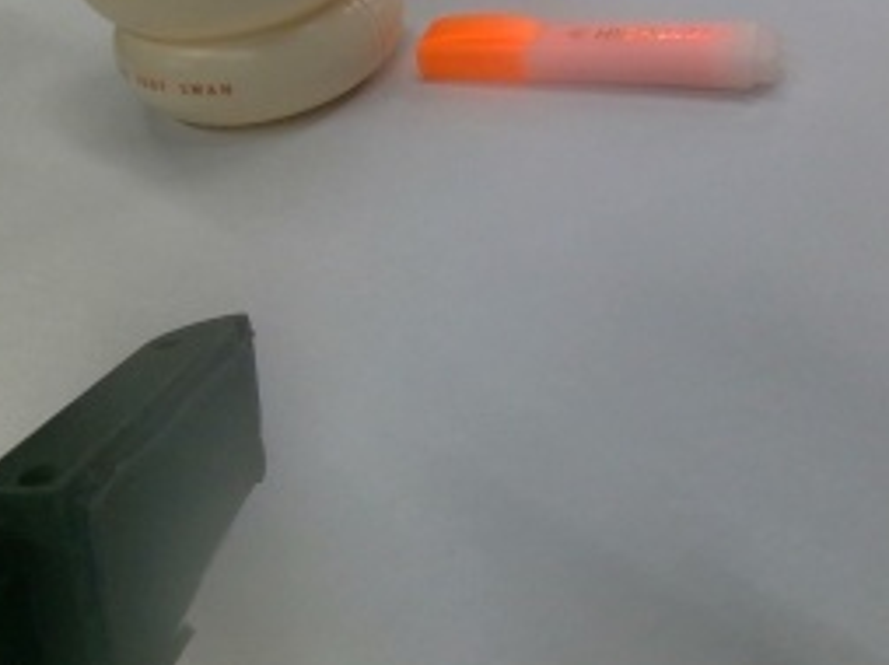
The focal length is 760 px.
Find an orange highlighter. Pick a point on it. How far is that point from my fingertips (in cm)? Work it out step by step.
Where the fingertips would meet: at (580, 340), depth ≈ 11.2 cm
Orange highlighter: at (477, 47), depth ≈ 25.7 cm
Forward = object depth - fingertip depth = 25.7 - 11.2 = 14.5 cm
Right of the fingertips ≈ -2.3 cm
Down from the fingertips ≈ -9.1 cm
Total distance = √(forward² + right² + down²) = √(14.5² + (-2.3)² + (-9.1)²) = 17.3 cm
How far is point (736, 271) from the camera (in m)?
0.188
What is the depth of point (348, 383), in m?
0.178
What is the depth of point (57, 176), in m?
0.255
